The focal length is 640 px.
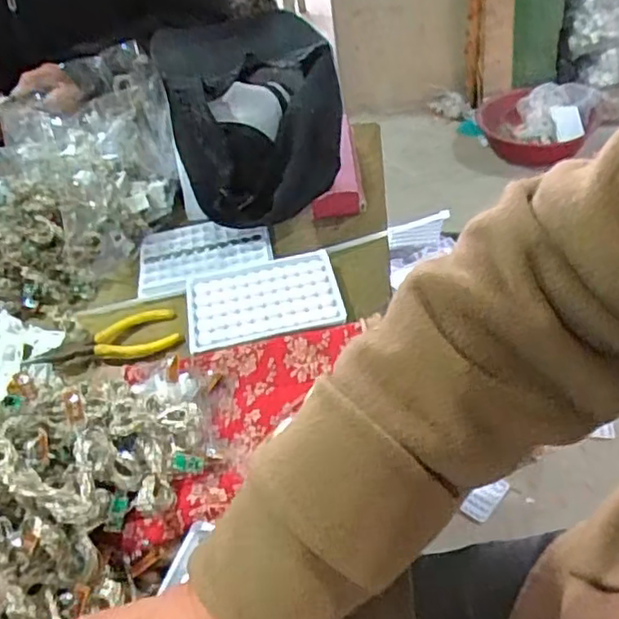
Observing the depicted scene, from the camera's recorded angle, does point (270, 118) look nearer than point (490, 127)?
Yes

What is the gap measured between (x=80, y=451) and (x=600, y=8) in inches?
72.41

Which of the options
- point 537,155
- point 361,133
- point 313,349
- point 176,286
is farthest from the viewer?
point 537,155

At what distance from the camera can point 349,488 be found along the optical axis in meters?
0.256

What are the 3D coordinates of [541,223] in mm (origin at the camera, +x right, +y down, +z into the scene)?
(105, -39, 286)

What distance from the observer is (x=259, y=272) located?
570 mm

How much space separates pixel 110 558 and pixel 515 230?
30.8 centimetres

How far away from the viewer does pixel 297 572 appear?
0.252 metres

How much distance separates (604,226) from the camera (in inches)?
10.04

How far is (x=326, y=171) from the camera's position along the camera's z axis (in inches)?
24.29

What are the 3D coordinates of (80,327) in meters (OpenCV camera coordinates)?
(-0.201, 0.015, 0.569)

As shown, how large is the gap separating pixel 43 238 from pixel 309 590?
47.0cm

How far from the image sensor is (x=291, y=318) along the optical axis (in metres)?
0.527

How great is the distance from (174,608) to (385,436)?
0.378ft

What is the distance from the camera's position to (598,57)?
1.851 m

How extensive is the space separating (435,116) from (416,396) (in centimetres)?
201.2

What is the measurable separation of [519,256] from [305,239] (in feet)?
1.209

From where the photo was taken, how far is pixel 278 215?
1.983 feet

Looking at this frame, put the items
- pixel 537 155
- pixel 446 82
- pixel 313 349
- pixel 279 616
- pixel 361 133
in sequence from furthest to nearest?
pixel 446 82, pixel 537 155, pixel 361 133, pixel 313 349, pixel 279 616

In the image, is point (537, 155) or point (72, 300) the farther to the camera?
point (537, 155)

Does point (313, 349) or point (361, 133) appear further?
point (361, 133)

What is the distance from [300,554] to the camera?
0.254 m

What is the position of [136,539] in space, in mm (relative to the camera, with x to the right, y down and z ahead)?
(-105, 140, 397)
